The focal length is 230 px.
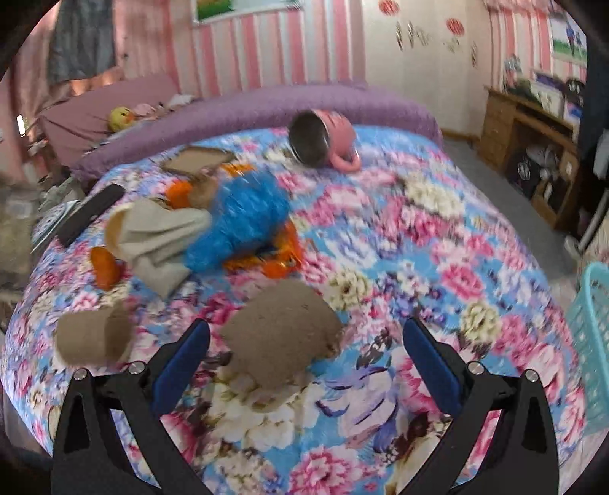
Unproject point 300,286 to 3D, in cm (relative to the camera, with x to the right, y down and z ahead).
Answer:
(-0.3, 2.0, 13.0)

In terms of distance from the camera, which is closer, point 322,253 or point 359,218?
point 322,253

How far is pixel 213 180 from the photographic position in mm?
209

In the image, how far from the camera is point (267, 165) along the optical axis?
0.304 metres

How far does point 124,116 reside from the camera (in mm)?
1203

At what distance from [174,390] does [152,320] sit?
98 millimetres

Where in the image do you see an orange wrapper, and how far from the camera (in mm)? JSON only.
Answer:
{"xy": [274, 259], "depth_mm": 168}

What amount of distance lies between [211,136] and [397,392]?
3.451 feet

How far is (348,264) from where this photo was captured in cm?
17.1

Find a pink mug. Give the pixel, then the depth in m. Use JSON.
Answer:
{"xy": [327, 139], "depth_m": 0.252}

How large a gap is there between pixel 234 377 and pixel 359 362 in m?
0.071

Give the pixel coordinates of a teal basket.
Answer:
(594, 343)

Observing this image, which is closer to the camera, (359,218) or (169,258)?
(169,258)

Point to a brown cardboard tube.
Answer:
(93, 337)

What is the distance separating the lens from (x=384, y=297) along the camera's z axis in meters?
0.146

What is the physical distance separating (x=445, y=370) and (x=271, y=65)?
299.2cm

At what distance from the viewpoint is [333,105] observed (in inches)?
32.32

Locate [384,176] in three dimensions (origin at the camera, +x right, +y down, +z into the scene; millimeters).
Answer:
(94, -87, 259)

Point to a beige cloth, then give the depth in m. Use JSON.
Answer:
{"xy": [164, 236], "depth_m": 0.156}

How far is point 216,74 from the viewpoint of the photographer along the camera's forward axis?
6.824ft

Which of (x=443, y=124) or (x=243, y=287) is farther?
(x=443, y=124)

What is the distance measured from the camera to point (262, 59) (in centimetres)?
201.2

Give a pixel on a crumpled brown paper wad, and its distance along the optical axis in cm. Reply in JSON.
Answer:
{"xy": [280, 324], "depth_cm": 11.3}
